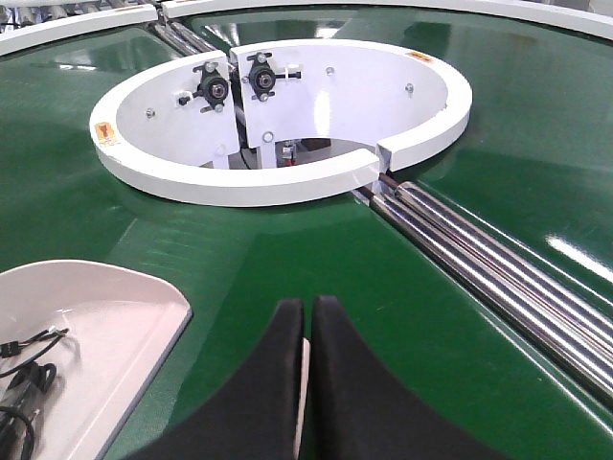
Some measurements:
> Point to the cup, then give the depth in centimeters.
I can't see the cup here.
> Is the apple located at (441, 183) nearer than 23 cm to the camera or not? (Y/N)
There isn't an apple in this view.
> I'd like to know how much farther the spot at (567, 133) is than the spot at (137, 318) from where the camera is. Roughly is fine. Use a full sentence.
Behind the spot at (137, 318), at a greater camera distance, sits the spot at (567, 133), by 29 cm.
